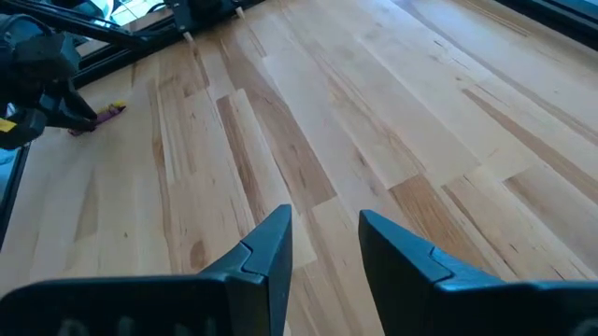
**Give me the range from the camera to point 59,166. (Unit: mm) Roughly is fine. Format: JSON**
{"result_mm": 447}

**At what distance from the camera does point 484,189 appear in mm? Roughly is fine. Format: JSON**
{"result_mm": 270}

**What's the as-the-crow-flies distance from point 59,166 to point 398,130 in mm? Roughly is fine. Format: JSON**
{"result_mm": 484}

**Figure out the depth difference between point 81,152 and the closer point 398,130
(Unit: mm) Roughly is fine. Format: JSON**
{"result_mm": 121}

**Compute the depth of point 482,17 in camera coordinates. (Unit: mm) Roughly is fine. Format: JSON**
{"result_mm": 399}

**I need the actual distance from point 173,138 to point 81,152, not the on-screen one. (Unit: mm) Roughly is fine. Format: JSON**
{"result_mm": 160}

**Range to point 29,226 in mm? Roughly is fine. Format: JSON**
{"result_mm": 390}

